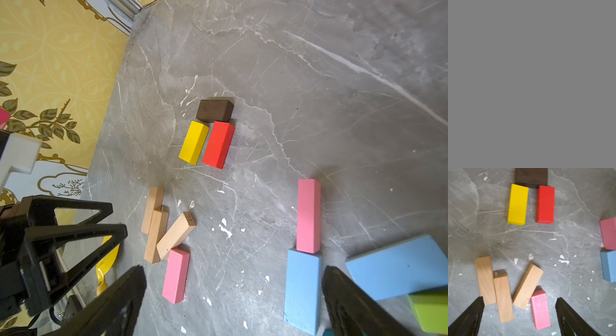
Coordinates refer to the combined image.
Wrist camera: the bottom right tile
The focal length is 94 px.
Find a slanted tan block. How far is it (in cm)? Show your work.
Location: (527, 286)
Edge pixels: (517, 306), (537, 267)
Apparent span = √((537 − 517)² + (306 − 267)²) = 44 px
Physical span ≈ 7.6 cm
Depth = focal length × physical span / apparent span = 94 × 7.6 / 44 = 16.2 cm
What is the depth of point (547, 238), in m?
0.19
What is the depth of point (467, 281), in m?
0.17
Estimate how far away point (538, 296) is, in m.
0.17
